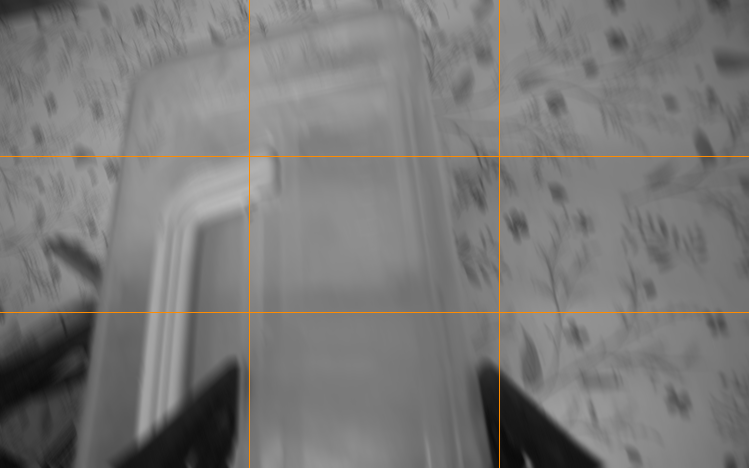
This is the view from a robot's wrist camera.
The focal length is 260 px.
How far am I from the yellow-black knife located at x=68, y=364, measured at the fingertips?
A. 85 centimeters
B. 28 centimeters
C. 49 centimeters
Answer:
B
